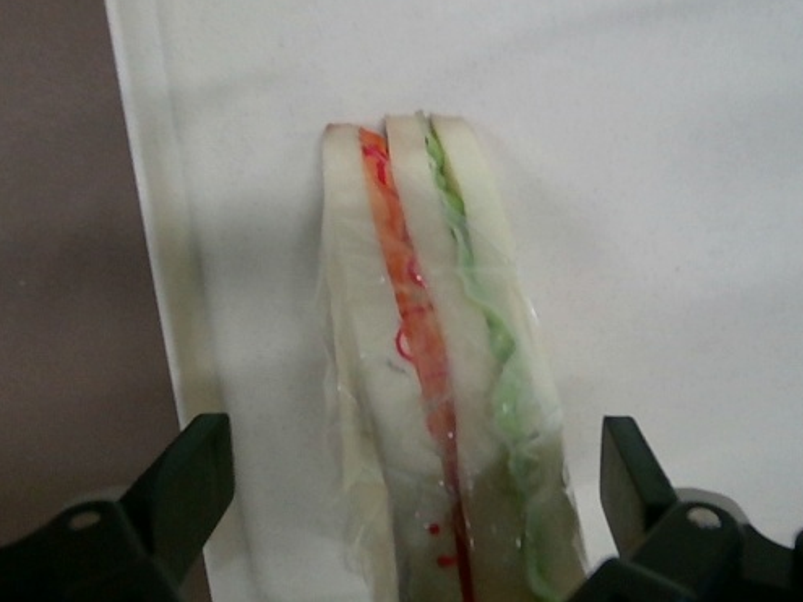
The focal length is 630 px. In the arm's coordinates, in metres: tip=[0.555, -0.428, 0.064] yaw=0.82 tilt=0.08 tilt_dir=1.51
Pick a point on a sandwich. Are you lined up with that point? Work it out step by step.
Sandwich: pixel (440, 364)
Spot straight below the gripper: (421, 425)
Gap right in the picture ≈ 0.005 m
Gap up in the picture ≈ 0.020 m
Picture right, in the arm's axes = (cos(yaw), sin(yaw)) = (cos(0.82), sin(0.82)) = (0.682, 0.731)
Picture up, in the arm's axes = (-sin(yaw), cos(yaw)) = (-0.731, 0.682)
Move = gap right × picture right + gap up × picture up = 0.005 × (0.682, 0.731) + 0.020 × (-0.731, 0.682) = (-0.011, 0.017) m
New position = tip + move = (0.555, -0.428) + (-0.011, 0.017) = (0.544, -0.411) m
Length of the move = √((-0.011)² + 0.017²) = 0.02025 m
Lined up (within 0.02 m)? 0.02025 ≥ 0.02, so no
